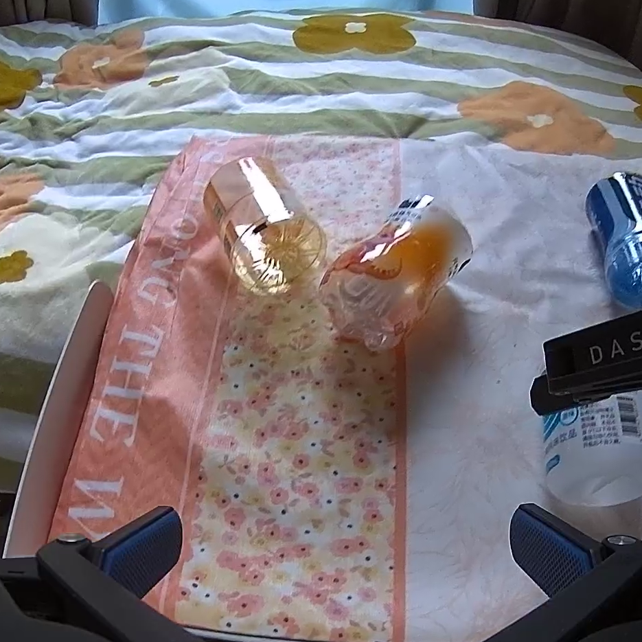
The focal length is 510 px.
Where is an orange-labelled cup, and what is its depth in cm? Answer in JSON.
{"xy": [397, 274], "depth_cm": 26.2}
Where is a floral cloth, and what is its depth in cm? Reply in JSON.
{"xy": [288, 467], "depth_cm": 26.8}
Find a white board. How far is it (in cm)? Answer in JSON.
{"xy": [61, 398], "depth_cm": 25.2}
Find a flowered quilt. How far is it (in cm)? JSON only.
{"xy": [82, 89], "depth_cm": 85.1}
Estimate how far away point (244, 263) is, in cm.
29.6
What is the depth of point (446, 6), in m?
1.23
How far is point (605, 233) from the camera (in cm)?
31.3
